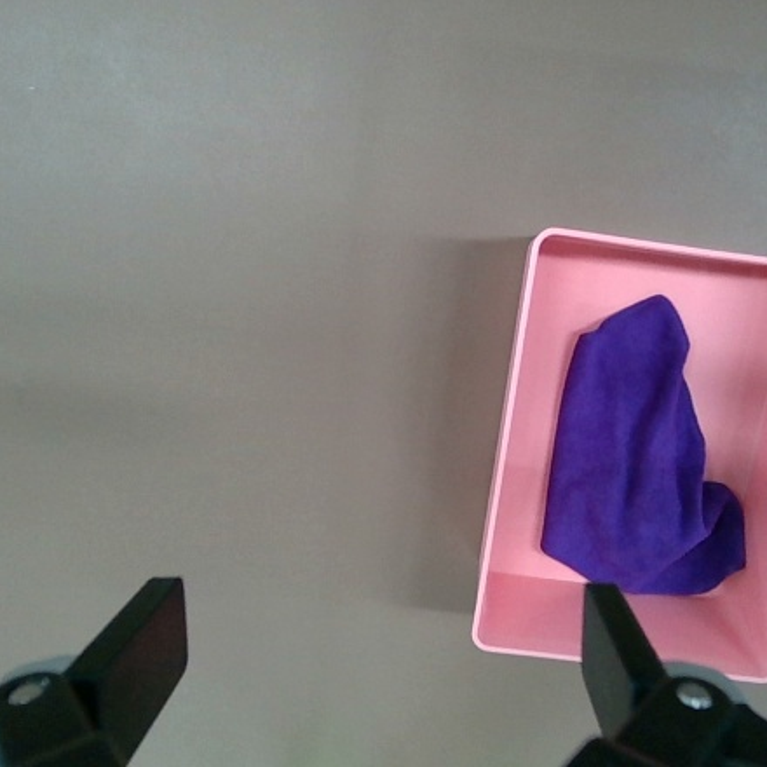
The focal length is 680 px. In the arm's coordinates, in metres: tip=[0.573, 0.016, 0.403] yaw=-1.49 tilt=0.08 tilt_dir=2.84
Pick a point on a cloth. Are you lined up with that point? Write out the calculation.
Cloth: at (635, 522)
Spot straight below the gripper: (433, 332)
Offset right in the picture ≈ 0.169 m
Offset up in the picture ≈ -0.158 m
Picture right, in the arm's axes = (cos(yaw), sin(yaw)) = (cos(-1.49), sin(-1.49)) = (0.081, -0.997)
Picture up, in the arm's axes = (-sin(yaw), cos(yaw)) = (0.997, 0.081)
Move = offset right × picture right + offset up × picture up = 0.169 × (0.081, -0.997) + (-0.158) × (0.997, 0.081) = (-0.144, -0.181) m
Goal = tip + move = (0.573, 0.016) + (-0.144, -0.181) = (0.429, -0.165) m
Distance to move = √((-0.144)² + (-0.181)²) = 0.231 m
Lined up (within 0.02 m)? 0.231 ≥ 0.02, so no
